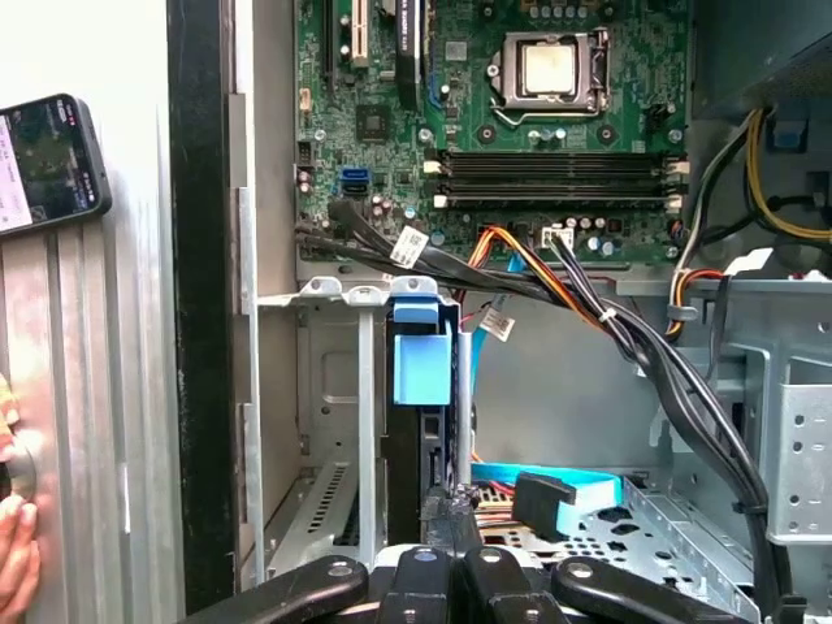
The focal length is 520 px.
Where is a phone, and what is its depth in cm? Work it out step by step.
Position in the image: (51, 161)
Opposite edges: (33, 101), (57, 224)
Size in the image = sqrt((57 - 33)**2 + (224 - 101)**2) = 125 px
True size ~ 7.9 cm
Distance = focal length * true size / size in the image = 520 * 7.9 / 125 = 32.9 cm
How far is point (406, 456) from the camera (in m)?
0.20
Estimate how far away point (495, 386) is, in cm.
35.4
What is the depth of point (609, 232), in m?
0.32
